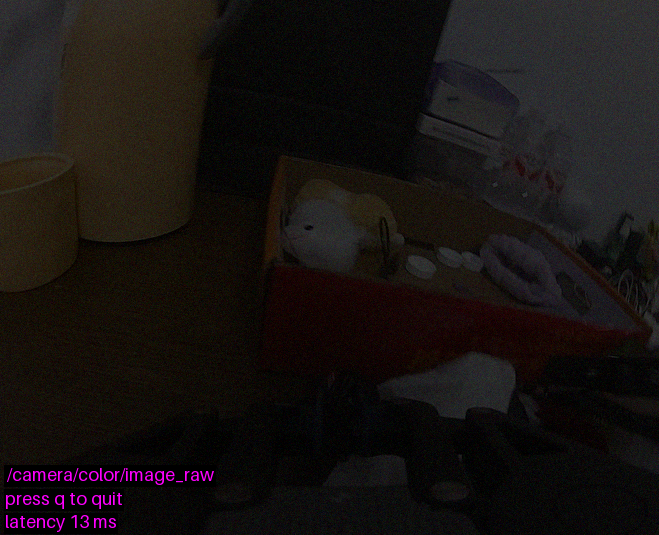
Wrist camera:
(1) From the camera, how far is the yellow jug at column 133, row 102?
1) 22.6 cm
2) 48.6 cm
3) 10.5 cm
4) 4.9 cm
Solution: 1
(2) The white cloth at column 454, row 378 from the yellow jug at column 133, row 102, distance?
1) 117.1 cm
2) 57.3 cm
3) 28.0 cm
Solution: 3
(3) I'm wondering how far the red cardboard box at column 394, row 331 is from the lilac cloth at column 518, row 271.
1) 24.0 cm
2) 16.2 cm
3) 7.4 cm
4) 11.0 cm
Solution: 1
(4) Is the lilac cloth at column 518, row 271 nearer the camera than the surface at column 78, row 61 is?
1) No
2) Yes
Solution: 1
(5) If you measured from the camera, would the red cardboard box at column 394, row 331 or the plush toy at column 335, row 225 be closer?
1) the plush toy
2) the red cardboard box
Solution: 2
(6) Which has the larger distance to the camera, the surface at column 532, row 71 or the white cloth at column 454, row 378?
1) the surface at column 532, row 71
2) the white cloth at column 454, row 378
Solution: 1
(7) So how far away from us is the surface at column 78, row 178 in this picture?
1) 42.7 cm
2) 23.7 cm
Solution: 2
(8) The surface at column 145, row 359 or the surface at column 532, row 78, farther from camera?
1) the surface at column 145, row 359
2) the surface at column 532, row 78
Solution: 2
